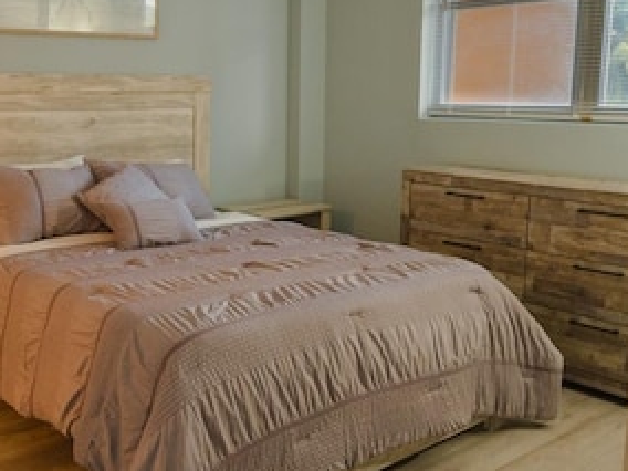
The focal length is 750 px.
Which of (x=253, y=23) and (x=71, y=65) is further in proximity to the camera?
(x=253, y=23)

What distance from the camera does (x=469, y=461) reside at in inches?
111

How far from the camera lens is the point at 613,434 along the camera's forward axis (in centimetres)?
310

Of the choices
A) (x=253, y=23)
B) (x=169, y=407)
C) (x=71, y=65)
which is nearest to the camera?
(x=169, y=407)

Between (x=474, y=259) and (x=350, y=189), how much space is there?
1.14 meters

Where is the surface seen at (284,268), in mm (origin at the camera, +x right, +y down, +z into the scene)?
(-116, 121, 2763)

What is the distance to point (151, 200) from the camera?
126 inches

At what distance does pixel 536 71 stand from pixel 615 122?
0.54 metres

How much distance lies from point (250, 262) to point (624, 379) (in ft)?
5.64

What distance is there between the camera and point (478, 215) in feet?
12.4

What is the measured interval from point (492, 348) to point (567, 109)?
5.40 feet

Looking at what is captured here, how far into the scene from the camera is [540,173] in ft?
12.8

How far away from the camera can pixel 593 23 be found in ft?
12.4

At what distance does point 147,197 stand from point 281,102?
1704 millimetres

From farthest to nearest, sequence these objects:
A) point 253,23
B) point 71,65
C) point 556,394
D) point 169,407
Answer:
point 253,23, point 71,65, point 556,394, point 169,407

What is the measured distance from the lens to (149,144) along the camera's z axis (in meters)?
4.00

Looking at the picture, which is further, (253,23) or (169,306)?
(253,23)

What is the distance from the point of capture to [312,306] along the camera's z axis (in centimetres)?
235

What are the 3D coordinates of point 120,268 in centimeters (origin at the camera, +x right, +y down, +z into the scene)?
(-72, 12, 270)

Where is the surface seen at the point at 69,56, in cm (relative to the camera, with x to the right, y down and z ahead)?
(-125, -91, 369)

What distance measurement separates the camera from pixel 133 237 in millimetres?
3058

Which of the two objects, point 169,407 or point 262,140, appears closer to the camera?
point 169,407

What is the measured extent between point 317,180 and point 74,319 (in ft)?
8.96
